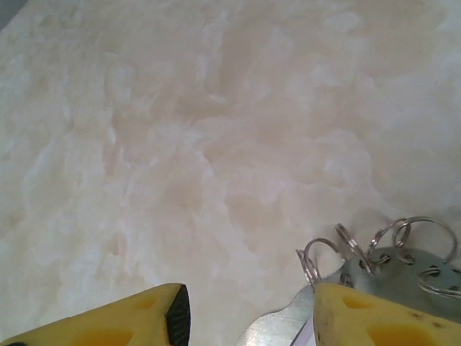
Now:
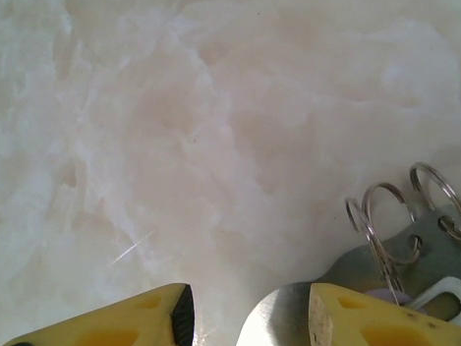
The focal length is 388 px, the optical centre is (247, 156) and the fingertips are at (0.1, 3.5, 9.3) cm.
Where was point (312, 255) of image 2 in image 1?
[280, 292]
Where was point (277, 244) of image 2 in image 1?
[258, 286]
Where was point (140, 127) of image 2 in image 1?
[164, 208]
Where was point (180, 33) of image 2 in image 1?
[192, 141]
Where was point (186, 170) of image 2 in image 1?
[196, 238]
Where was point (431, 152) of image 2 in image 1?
[353, 217]
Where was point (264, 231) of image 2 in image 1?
[249, 278]
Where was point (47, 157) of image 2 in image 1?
[98, 234]
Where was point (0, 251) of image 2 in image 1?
[61, 306]
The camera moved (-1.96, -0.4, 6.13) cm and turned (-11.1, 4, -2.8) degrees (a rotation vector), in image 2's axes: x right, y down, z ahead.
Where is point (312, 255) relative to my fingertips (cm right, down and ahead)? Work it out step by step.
Match in image 1: (280, 292)
Lens distortion: small
Without the rotation = (280, 292) rotated by (11.1, -4, 2.8) degrees = (247, 212)
Shift in x = 247 − 312 = -65 px
Pixels from centre = 247 − 247 = 0 px
Depth = (focal length × move right − pixels from centre × move ahead) / shift = (388 × (-1.96) − 0 × 6.13) / (-65) = (-760.48 − 0) / (-65) = -760.48 / (-65) = 11.7 cm
Right of the camera = (x − centre x) × depth / focal length = (312 − 247) × 11.7 / 388 = 2.0 cm
Down from the camera = (y − centre y) × depth / focal length = (255 − 156) × 11.7 / 388 = 3.0 cm
Offset = (right, down, depth) − fingertips = (2.0, 3.0, 11.7) − (0.1, 3.5, 9.3) = (1.9, -0.5, 2.4) cm
Between the fingers? no
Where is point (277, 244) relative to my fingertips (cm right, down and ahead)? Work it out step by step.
Match in image 1: (258, 286)
Lens distortion: small
Without the rotation = (258, 286) rotated by (11.1, -4, 2.8) degrees = (227, 206)
Shift in x = 227 − 277 = -50 px
Pixels from centre = 227 − 247 = -20 px
Depth = (focal length × move right − pixels from centre × move ahead) / shift = (388 × (-1.96) − (-20) × 6.13) / (-50) = (-760.48 − (-122.6)) / (-50) = -637.88 / (-50) = 12.8 cm
Right of the camera = (x − centre x) × depth / focal length = (277 − 247) × 12.8 / 388 = 1.0 cm
Down from the camera = (y − centre y) × depth / focal length = (244 − 156) × 12.8 / 388 = 2.9 cm
Offset = (right, down, depth) − fingertips = (1.0, 2.9, 12.8) − (0.1, 3.5, 9.3) = (0.9, -0.6, 3.5) cm
Between the fingers? no
